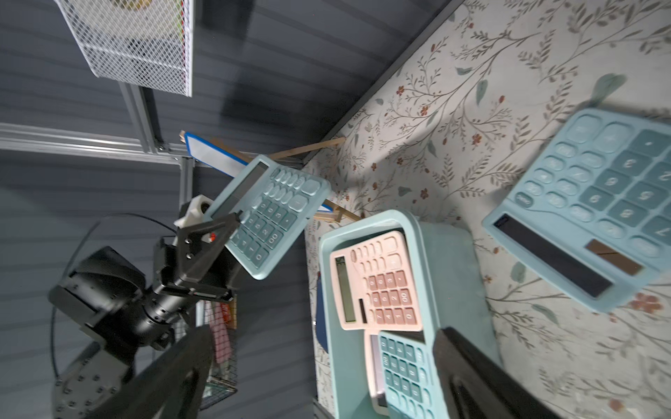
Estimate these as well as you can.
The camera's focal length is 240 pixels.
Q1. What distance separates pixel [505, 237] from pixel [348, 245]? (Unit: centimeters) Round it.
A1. 22 cm

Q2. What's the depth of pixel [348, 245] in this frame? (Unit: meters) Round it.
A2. 0.41 m

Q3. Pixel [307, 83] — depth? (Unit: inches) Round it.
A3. 21 in

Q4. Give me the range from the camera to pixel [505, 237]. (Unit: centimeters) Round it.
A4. 26 cm

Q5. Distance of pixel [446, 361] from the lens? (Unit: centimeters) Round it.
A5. 8 cm

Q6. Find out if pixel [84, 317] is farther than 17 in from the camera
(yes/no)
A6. no

